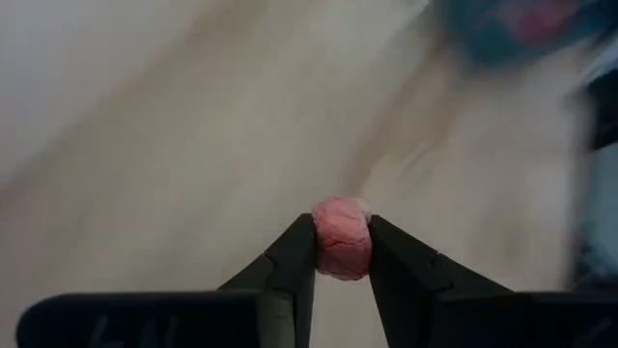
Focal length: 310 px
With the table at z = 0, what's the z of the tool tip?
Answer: ~63 mm
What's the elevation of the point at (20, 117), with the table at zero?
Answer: ~0 mm
